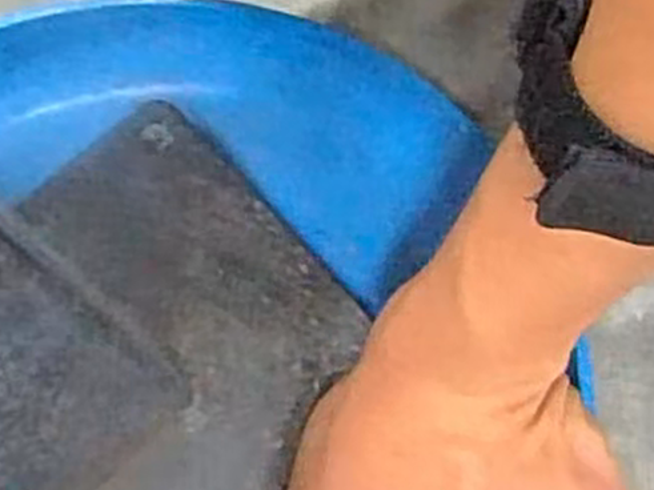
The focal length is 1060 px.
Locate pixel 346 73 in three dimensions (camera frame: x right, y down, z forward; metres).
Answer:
(0.008, -0.059, 0.373)

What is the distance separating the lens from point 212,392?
319 mm

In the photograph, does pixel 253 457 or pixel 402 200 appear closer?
pixel 253 457

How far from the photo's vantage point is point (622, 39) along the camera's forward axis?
0.593 feet

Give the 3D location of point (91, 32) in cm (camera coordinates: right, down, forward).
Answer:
(-8.2, -7.5, 40.0)

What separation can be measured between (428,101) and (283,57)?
59mm

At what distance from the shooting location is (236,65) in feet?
1.277

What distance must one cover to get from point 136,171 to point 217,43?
59 mm

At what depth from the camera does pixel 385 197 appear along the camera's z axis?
36.0cm

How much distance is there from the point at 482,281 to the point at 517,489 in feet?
0.228

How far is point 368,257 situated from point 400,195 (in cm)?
2.4

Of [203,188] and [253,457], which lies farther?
[203,188]

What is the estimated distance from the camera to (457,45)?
1.279ft

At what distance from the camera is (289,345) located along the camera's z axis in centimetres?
33.0

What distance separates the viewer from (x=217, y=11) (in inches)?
15.51

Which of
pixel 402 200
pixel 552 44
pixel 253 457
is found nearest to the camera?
pixel 552 44

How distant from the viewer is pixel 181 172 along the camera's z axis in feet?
1.199

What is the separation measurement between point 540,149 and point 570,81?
0.64 inches

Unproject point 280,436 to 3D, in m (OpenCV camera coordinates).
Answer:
(-0.014, 0.057, 0.317)

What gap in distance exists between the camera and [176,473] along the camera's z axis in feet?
1.021

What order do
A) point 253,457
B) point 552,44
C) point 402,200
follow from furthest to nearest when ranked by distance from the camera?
point 402,200
point 253,457
point 552,44

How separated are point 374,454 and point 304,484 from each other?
0.023 metres
